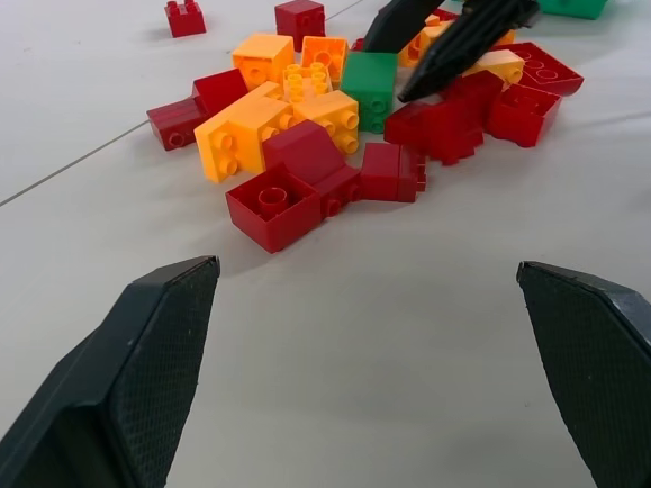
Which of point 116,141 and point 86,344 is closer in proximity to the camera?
point 86,344

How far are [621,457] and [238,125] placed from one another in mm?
202

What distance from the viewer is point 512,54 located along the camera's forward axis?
27.0cm

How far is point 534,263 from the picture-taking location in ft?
0.33

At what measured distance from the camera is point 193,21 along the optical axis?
40.0 cm

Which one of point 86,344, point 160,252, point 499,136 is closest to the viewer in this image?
point 86,344

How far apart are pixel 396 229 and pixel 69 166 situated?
0.19 m

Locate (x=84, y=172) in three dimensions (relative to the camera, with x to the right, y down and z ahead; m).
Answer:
(-0.135, -0.040, 0.252)

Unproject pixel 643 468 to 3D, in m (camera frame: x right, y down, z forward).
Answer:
(0.046, 0.033, 0.062)

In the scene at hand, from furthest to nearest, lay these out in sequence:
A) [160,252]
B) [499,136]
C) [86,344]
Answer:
1. [499,136]
2. [160,252]
3. [86,344]

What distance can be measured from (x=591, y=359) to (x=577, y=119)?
249 mm

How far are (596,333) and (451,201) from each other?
0.15 m

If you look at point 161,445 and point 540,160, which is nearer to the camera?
point 161,445

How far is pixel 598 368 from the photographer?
0.07 metres

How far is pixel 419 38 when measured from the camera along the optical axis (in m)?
0.29

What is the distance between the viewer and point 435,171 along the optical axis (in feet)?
0.78

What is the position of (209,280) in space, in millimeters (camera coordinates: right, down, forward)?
(-25, 8, 98)

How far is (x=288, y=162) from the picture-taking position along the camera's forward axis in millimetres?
205

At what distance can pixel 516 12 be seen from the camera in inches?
9.06

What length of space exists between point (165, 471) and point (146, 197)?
0.18 meters

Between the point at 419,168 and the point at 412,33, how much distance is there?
0.345 ft

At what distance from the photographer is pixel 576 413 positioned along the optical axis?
7.8cm

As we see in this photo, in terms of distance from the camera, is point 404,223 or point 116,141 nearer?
point 404,223
